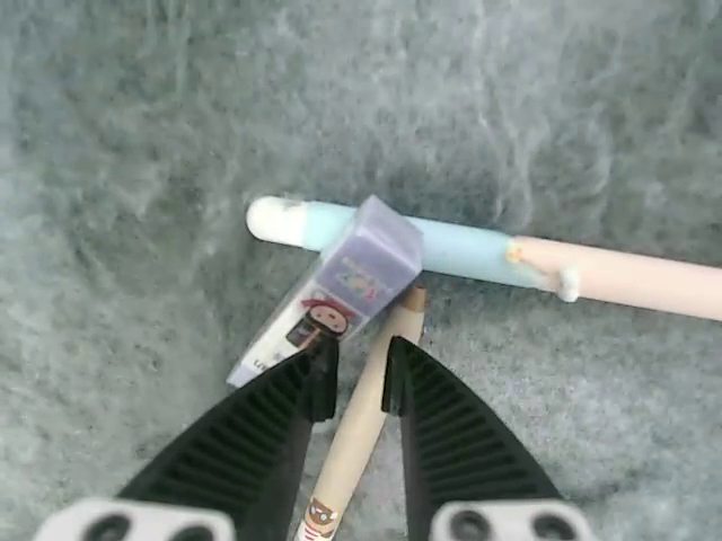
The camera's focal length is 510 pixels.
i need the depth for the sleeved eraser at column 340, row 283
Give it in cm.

12.5 cm

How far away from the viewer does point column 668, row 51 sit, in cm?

11.6 cm

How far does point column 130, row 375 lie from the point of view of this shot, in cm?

15.3 cm

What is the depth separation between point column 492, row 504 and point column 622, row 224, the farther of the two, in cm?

5.0 cm

